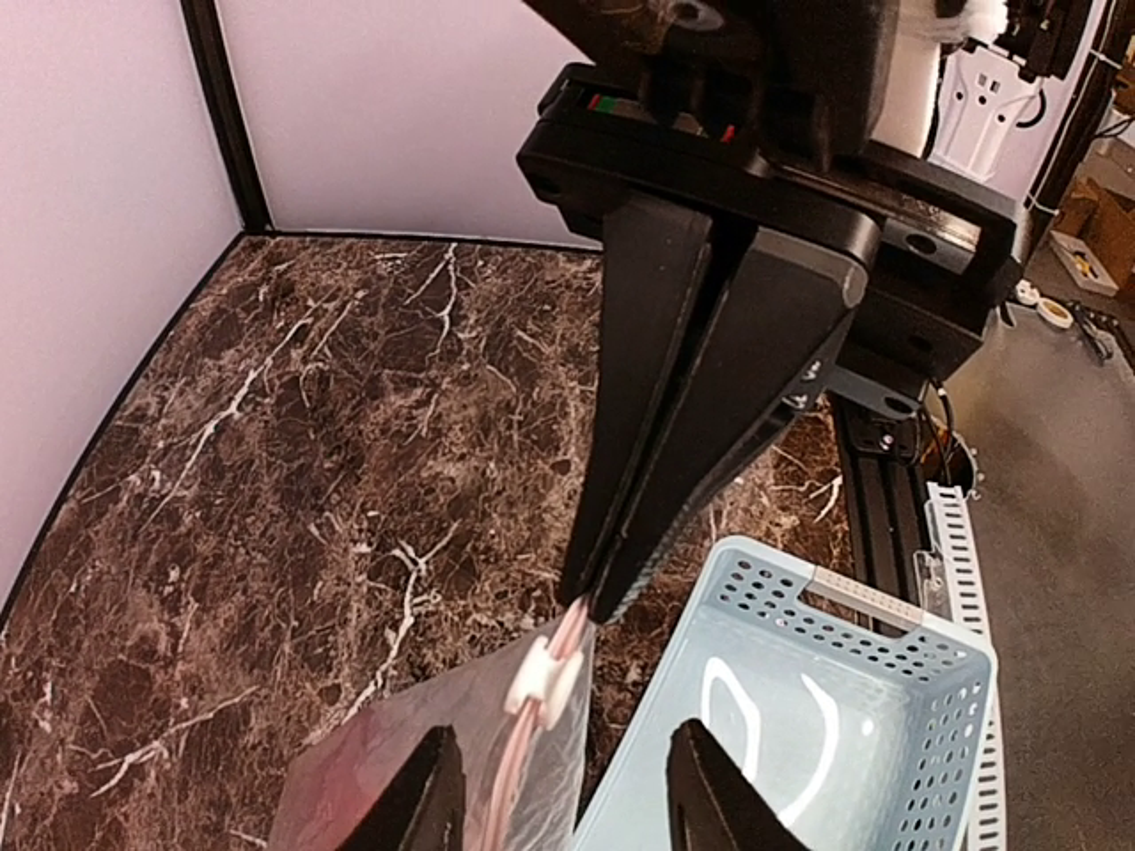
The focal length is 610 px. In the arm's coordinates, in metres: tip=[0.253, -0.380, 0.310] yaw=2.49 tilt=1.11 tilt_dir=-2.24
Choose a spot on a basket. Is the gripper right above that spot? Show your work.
Basket: at (853, 726)
Where the gripper would land: (554, 821)
Error right in the image ~ 0.206 m
Error up in the image ~ 0.044 m
Image right, in the arm's axes = (cos(yaw), sin(yaw)) = (cos(2.49), sin(2.49)) = (-0.795, 0.606)
Image up, in the arm's axes = (-sin(yaw), cos(yaw)) = (-0.606, -0.795)
Move = error right * image right + error up * image up = 0.206 * (-0.795, 0.606) + 0.044 * (-0.606, -0.795) = (-0.190, 0.090) m
Target = tip + move = (0.253, -0.380) + (-0.190, 0.090) = (0.063, -0.290) m
Length of the move = sqrt((-0.190)**2 + 0.090**2) = 0.210 m
Lined up (within 0.02 m)? 0.210 >= 0.02, so no
